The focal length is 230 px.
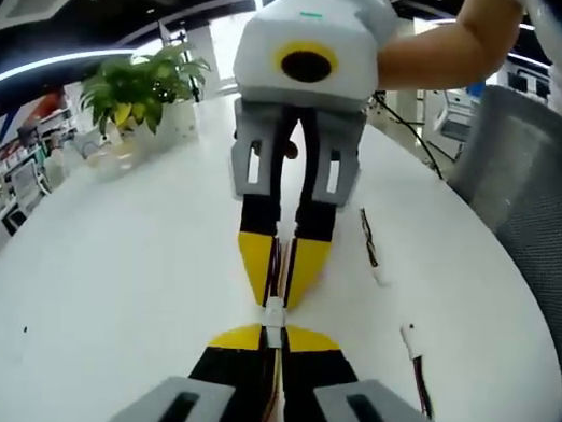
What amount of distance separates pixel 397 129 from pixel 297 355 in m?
3.520

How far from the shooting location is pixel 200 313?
0.158 metres

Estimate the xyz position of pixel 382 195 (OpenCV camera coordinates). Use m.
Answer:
(0.123, -0.020, 0.255)

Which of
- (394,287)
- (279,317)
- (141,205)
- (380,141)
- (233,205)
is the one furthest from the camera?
(380,141)

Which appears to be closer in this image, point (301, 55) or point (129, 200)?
point (301, 55)

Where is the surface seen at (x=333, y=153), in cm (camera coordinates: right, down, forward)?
(3.3, -3.6, 13.7)

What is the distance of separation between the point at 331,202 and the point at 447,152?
8.863ft

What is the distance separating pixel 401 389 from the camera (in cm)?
9.2

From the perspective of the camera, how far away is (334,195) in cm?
13.4

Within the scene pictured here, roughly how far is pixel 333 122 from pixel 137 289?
224 millimetres

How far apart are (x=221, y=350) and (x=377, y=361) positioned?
10.2cm

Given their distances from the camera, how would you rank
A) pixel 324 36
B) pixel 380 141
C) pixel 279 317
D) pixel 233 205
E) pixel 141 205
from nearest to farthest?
1. pixel 324 36
2. pixel 279 317
3. pixel 233 205
4. pixel 141 205
5. pixel 380 141

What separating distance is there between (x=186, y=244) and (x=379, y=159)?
30.5 cm

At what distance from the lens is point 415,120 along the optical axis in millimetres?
3022

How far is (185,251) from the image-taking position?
0.219 m

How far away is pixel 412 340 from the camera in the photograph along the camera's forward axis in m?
0.117

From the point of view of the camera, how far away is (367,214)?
0.754 ft

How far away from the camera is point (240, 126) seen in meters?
0.133

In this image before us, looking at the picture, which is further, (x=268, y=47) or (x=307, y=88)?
(x=307, y=88)

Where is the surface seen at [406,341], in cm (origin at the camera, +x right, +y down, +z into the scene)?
(8.6, 8.7, 11.7)

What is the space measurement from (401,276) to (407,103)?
3738mm

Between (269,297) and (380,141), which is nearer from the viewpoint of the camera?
(269,297)

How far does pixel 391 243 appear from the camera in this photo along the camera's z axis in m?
0.192
